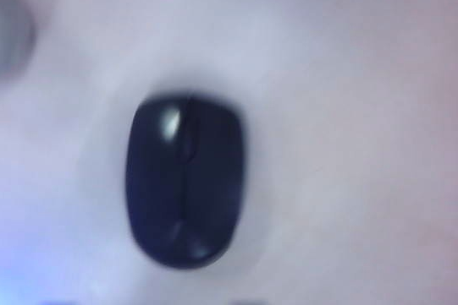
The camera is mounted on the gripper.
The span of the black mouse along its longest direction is 94 mm.
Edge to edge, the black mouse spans 63 mm.
